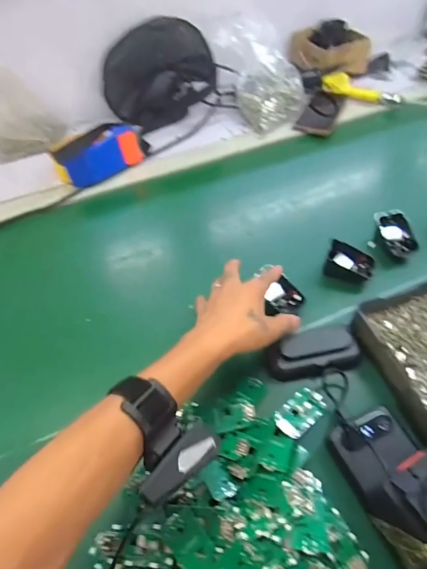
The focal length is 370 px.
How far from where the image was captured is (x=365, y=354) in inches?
16.84

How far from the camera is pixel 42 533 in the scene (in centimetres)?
21.3

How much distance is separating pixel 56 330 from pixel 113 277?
0.448 ft

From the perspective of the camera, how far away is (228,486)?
35.2cm

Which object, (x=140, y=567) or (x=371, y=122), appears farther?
(x=371, y=122)

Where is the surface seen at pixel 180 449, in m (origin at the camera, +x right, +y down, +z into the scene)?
(-0.025, 0.127, 0.286)

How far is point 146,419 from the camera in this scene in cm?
27.4

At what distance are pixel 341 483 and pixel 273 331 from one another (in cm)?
15.8

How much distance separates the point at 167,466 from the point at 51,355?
40.4 centimetres

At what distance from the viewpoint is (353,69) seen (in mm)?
866

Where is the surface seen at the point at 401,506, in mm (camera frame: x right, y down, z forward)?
(146, 172, 287)

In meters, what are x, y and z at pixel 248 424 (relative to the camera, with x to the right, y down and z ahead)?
(0.036, 0.143, 0.378)

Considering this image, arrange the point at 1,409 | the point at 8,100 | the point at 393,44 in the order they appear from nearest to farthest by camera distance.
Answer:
the point at 1,409, the point at 8,100, the point at 393,44

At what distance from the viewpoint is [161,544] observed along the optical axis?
1.075 ft

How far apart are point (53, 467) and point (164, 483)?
8.2 centimetres

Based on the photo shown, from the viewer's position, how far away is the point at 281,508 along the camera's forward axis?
32.8 cm

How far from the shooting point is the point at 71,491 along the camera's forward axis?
227 mm

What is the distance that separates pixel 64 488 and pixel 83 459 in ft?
0.063

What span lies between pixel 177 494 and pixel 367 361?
0.249 metres

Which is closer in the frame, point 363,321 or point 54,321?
point 363,321

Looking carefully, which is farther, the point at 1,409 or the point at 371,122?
the point at 371,122

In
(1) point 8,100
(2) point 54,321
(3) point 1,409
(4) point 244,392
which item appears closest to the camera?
(4) point 244,392

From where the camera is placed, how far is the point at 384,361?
1.327 feet
